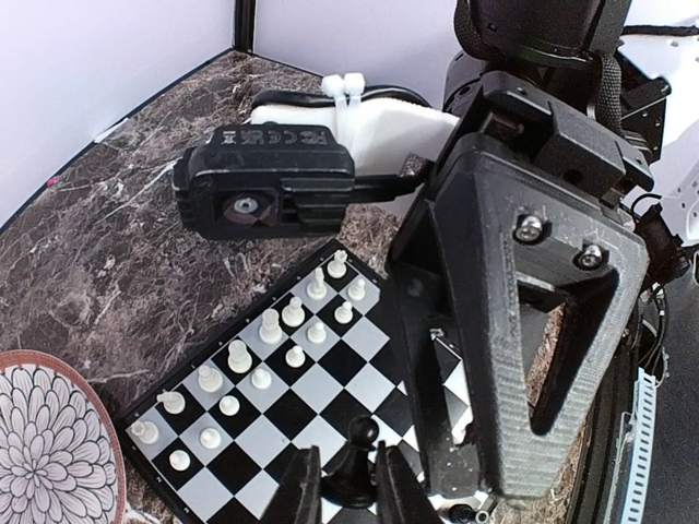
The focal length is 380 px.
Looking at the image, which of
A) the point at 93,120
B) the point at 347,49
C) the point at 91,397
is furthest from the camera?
the point at 347,49

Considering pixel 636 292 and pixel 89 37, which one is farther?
pixel 89 37

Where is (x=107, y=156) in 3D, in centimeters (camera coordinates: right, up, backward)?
(-30.7, 14.1, -41.6)

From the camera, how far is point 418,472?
26.7cm

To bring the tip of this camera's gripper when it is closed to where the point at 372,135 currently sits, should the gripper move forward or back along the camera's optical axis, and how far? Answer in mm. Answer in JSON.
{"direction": "forward", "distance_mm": 26}

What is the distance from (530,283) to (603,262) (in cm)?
2.2

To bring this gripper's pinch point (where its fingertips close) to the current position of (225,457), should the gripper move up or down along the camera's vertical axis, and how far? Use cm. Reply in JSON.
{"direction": "down", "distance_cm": 9.5}

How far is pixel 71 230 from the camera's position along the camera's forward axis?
0.349 meters

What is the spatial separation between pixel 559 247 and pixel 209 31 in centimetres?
69.5

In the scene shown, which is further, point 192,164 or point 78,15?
point 78,15

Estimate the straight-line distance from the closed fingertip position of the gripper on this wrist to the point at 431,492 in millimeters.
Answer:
28

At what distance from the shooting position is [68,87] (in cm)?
36.1

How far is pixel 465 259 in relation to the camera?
84mm

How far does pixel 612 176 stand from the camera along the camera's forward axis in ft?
0.276

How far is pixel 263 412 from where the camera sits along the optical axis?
0.909 feet

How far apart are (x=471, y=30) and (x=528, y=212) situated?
108mm

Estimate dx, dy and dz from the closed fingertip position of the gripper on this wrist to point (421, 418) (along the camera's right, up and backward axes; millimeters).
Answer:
(22, 7, -14)

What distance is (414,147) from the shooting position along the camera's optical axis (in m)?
0.122

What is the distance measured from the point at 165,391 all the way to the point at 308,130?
25.3cm

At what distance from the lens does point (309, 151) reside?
0.342 feet

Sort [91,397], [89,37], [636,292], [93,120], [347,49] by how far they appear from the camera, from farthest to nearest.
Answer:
1. [347,49]
2. [93,120]
3. [89,37]
4. [91,397]
5. [636,292]

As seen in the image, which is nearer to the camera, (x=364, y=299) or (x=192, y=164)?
(x=192, y=164)

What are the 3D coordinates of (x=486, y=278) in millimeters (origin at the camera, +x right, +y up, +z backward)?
(32, -3, -78)

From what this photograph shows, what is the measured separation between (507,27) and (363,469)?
163 mm

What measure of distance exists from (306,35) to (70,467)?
2.394 ft

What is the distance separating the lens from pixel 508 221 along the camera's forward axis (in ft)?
0.266

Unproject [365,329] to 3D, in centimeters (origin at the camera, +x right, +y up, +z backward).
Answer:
(2.2, -5.9, -33.2)
